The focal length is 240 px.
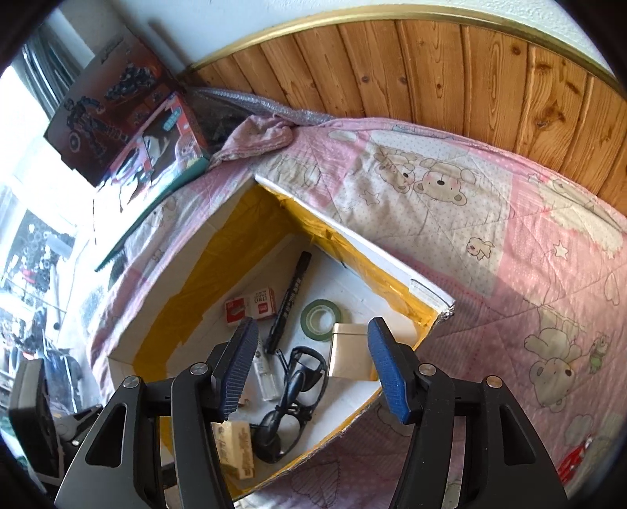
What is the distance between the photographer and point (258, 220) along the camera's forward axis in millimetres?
278

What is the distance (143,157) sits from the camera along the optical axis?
0.484 metres

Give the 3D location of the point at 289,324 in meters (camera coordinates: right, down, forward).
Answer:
(-0.025, 0.077, 0.280)

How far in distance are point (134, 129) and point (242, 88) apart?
35.5 centimetres

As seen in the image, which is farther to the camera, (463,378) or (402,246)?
(402,246)

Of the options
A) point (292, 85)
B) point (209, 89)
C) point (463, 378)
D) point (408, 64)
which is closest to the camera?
point (463, 378)

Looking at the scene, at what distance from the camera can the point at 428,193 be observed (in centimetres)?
29.5

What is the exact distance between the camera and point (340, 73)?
0.323 m

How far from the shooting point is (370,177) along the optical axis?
342 mm

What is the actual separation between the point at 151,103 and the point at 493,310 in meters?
0.859

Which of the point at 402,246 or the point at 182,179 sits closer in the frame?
the point at 402,246

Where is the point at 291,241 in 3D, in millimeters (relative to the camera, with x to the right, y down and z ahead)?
(-25, -25, 327)

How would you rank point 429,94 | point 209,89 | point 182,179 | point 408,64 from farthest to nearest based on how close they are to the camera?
point 209,89, point 182,179, point 429,94, point 408,64

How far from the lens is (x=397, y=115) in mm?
345

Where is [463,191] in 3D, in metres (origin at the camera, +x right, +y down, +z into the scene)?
(0.210, -0.094, 0.274)

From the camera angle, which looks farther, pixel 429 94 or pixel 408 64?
pixel 429 94

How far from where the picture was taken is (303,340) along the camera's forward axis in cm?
26.6

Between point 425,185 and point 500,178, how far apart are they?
0.127 metres

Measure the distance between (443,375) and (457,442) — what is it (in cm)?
19.6

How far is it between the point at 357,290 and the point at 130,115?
75.9 cm

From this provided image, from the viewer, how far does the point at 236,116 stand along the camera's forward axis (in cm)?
52.0

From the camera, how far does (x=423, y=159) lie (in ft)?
1.055

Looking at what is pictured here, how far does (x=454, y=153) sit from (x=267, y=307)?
35.2cm
